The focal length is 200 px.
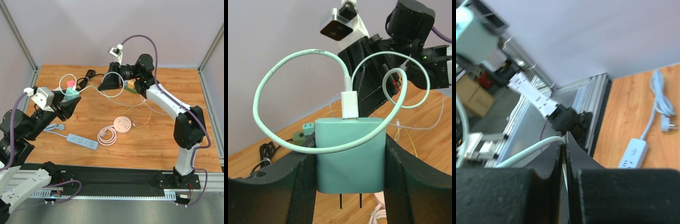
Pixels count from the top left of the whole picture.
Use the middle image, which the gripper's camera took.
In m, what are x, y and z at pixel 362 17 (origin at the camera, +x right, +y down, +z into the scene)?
(0.091, -0.384, 0.806)

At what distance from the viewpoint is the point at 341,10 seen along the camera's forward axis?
291mm

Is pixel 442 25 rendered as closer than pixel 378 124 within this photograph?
No

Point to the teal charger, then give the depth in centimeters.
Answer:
(350, 154), 11.0 centimeters

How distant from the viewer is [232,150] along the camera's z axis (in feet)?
2.442

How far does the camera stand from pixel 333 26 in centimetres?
30.2

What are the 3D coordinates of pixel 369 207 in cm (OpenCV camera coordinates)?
(7.9, 25.6, 53.6)

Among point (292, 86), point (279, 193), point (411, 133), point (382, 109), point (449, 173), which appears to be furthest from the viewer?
point (382, 109)

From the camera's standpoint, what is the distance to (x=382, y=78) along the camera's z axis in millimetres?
299

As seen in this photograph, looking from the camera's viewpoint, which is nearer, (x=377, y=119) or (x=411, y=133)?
(x=377, y=119)

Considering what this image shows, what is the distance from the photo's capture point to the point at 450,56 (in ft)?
1.052

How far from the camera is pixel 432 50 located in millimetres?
358

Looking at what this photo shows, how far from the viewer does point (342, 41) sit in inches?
12.96

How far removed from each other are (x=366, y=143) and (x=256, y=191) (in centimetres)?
6.9

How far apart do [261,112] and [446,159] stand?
2.125 ft

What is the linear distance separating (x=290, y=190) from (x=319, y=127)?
0.043 metres

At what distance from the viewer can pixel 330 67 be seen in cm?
82.6

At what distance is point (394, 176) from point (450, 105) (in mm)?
825
